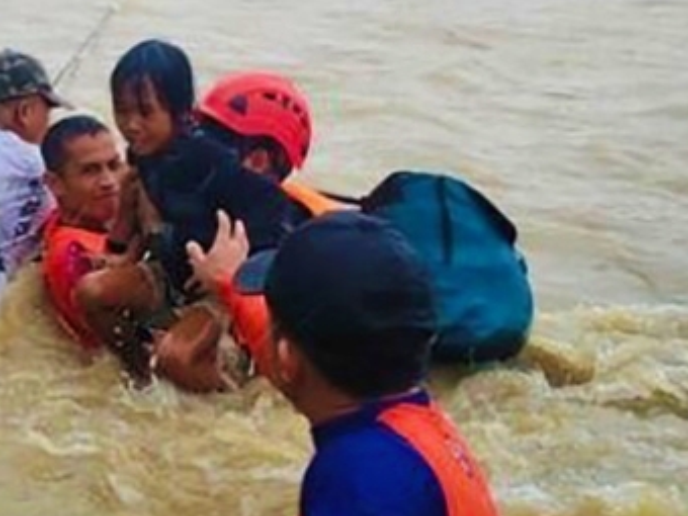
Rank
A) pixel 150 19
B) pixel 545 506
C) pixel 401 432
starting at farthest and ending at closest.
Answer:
pixel 150 19 > pixel 545 506 > pixel 401 432

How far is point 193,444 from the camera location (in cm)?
463

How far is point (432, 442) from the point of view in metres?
2.17

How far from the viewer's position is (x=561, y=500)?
4.14m

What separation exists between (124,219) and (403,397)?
109 inches

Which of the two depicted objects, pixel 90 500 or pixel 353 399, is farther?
pixel 90 500

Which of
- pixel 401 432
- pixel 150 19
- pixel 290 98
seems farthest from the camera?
pixel 150 19

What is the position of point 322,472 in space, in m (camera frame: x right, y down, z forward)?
(-0.03, 0.29, 2.07)

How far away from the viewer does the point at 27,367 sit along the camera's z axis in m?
5.19

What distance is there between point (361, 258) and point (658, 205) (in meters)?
6.90

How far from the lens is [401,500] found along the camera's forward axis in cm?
201

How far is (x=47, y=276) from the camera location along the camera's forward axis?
5.30 meters

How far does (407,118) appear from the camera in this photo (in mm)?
11980

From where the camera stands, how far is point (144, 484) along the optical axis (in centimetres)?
434

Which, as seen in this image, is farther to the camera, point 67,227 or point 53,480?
point 67,227

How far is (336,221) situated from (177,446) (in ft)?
8.32

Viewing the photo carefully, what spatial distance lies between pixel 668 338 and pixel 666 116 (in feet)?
20.5

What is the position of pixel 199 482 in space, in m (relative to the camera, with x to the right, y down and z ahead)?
(-0.41, 0.64, 4.36)

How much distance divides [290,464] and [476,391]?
0.80 m

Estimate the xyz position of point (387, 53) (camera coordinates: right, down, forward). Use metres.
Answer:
(0.44, -2.11, 16.28)

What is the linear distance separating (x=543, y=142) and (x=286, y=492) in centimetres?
700

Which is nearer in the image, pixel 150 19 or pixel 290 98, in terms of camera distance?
pixel 290 98

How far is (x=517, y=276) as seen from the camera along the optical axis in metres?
5.09
